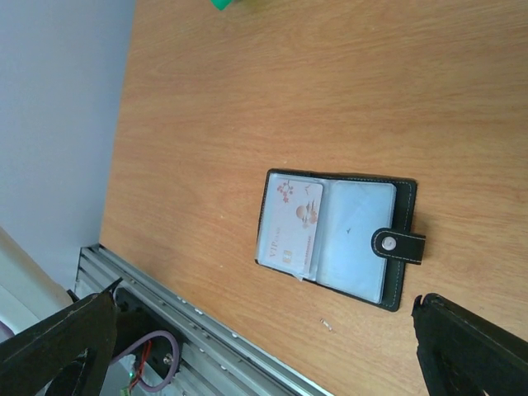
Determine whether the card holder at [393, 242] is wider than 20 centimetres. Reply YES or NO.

NO

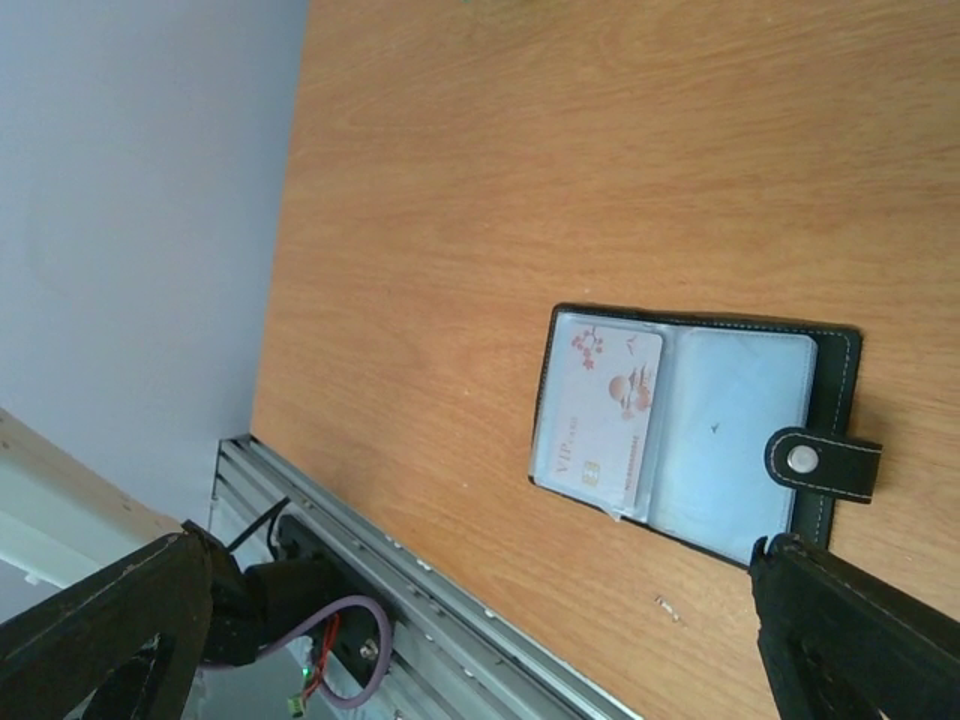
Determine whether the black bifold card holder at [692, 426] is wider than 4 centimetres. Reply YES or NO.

YES

